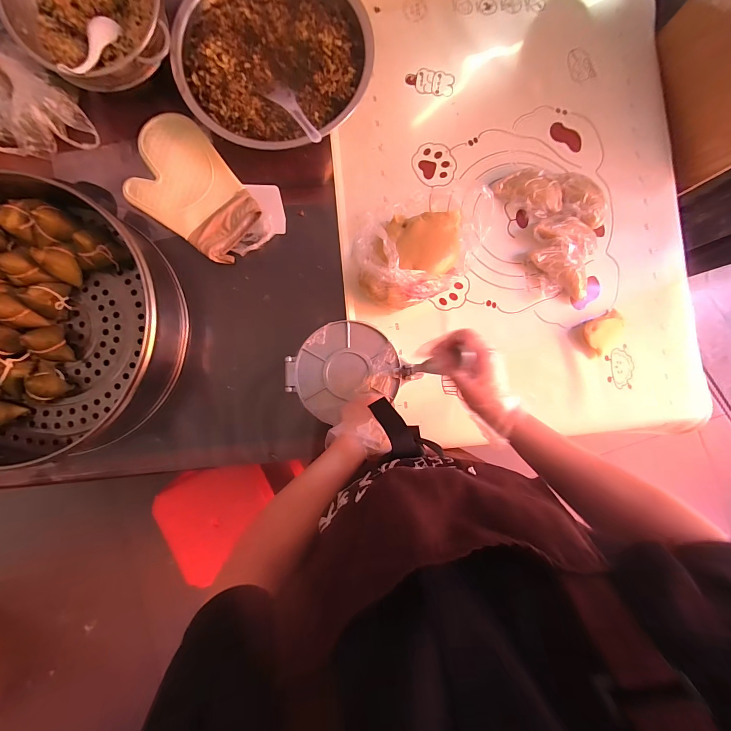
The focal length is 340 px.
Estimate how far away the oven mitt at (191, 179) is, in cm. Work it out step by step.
Edges: (137, 138), (257, 221)
True span across the view ≈ 27.2 cm
Span in the image = √((257 − 137)² + (221 − 138)²) = 146 px
Distance from the camera = focal length × true span / span in the image = 340 × 27.2 / 146 = 63.3 cm
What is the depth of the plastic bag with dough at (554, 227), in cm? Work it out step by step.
Edges: (574, 172), (574, 305)
True span across the view ≈ 25.7 cm
Span in the image = 305 − 172 = 133 px
Distance from the camera = focal length × true span / span in the image = 340 × 25.7 / 133 = 65.7 cm
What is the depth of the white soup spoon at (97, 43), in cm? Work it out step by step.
Edges: (111, 18), (70, 73)
True span across the view ≈ 11.2 cm
Span in the image = √((111 − 70)² + (73 − 18)²) = 69 px
Distance from the camera = focal length × true span / span in the image = 340 × 11.2 / 69 = 55.2 cm
